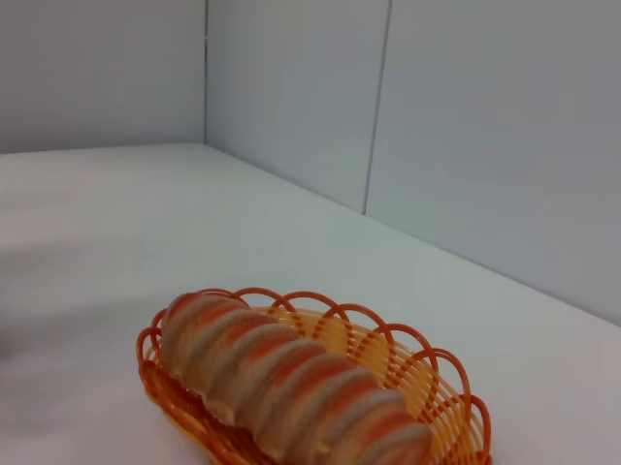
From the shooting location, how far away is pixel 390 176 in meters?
0.63

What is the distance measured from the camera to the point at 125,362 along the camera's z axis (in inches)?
14.27

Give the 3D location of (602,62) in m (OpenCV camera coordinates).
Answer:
(0.209, -0.126, 0.435)

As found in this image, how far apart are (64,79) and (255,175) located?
11.76 inches

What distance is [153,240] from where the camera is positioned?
54.9 cm

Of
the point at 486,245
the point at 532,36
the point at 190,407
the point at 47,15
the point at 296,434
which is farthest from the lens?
the point at 47,15

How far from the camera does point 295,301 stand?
1.494 ft

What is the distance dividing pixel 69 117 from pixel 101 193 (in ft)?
0.78

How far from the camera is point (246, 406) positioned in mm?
259

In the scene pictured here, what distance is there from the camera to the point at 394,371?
0.32 meters

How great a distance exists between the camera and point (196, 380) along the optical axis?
0.910ft

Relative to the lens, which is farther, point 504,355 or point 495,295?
point 495,295

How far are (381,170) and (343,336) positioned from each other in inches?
13.05

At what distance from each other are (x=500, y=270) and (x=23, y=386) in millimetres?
394

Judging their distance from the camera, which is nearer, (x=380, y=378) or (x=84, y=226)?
(x=380, y=378)

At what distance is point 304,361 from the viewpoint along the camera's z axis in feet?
0.86

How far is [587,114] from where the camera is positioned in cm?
45.0

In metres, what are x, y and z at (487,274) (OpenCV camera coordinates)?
(0.156, 0.037, 0.539)

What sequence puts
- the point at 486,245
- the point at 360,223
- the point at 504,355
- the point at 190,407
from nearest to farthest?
1. the point at 190,407
2. the point at 504,355
3. the point at 486,245
4. the point at 360,223

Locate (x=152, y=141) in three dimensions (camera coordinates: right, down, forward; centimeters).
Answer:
(-25.9, -14.5, 93.2)

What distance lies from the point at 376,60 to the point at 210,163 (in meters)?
0.33

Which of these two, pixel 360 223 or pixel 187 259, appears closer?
pixel 187 259

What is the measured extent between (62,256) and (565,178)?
41.9 cm
